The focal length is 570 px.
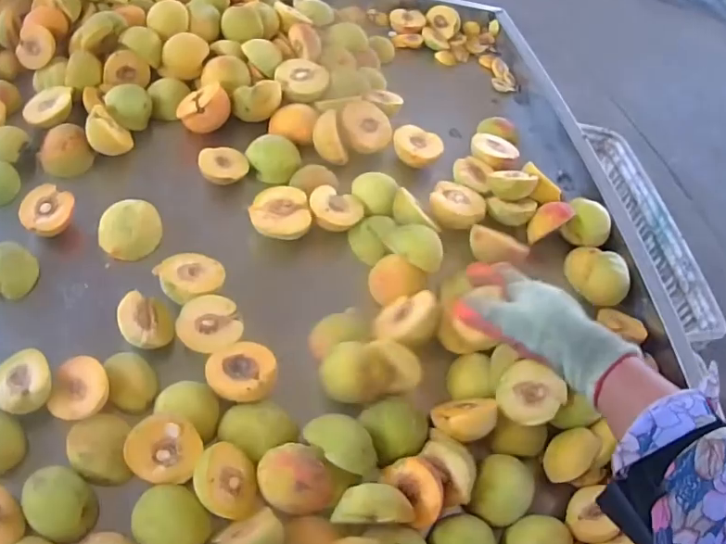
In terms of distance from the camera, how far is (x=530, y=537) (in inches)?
16.49

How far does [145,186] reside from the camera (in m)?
0.60

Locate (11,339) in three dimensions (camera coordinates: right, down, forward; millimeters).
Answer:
(-318, 68, 444)

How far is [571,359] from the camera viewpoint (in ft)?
1.39

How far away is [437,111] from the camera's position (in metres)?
0.79

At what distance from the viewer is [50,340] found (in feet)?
1.49

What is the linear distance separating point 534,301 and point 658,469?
178 mm

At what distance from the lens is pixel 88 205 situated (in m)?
0.56

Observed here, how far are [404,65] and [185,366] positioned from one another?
60.3 centimetres

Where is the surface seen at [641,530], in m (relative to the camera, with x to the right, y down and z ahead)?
(0.206, 0.196, 0.354)

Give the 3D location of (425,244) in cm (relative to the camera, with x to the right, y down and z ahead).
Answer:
(5.9, -2.6, 53.4)

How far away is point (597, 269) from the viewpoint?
0.61 m

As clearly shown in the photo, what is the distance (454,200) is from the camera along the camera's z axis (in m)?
0.62

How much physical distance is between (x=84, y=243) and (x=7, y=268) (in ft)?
0.32

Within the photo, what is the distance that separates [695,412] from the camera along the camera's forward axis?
1.097 feet
